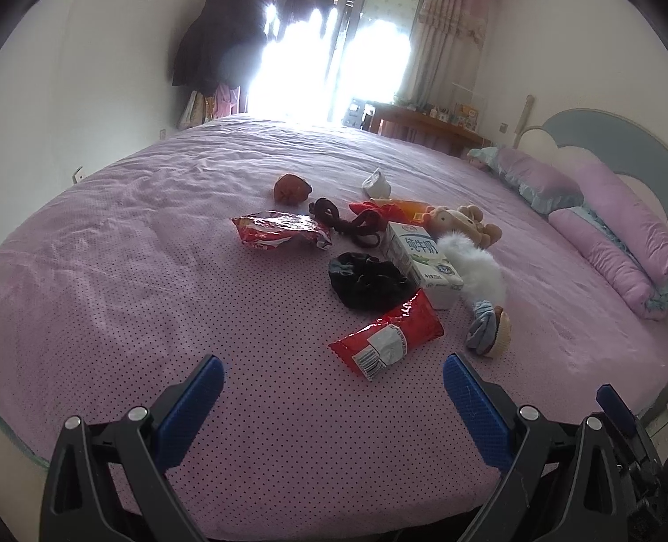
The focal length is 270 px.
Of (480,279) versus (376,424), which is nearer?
(376,424)

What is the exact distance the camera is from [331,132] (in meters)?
1.082

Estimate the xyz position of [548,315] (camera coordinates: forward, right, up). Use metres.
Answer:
(0.314, 0.327, -0.065)

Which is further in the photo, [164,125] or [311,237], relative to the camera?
[164,125]

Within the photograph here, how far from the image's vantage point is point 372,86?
86.55 inches

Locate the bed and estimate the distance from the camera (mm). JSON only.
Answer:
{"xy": [156, 259], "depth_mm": 231}

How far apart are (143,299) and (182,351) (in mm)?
66

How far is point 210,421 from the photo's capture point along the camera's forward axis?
5.31 inches

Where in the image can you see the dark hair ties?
(350,219)

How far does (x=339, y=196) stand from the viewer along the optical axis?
43.7 cm

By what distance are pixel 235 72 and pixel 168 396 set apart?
2379mm

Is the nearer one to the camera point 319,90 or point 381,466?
point 381,466

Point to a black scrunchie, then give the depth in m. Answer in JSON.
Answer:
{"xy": [368, 281], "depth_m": 0.227}

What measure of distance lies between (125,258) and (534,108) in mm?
2342

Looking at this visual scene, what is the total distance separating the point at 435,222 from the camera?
0.366 m

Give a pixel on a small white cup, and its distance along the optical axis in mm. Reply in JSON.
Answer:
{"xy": [377, 184], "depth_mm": 456}

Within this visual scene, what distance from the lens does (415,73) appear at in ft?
6.349

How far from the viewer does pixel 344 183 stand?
0.505 m

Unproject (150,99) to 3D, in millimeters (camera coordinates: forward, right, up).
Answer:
(1273, -1262, 1207)

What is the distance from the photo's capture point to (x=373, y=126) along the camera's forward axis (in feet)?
6.250

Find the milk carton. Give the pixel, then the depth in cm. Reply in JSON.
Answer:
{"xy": [423, 261], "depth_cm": 26.3}

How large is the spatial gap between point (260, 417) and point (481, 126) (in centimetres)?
276.9
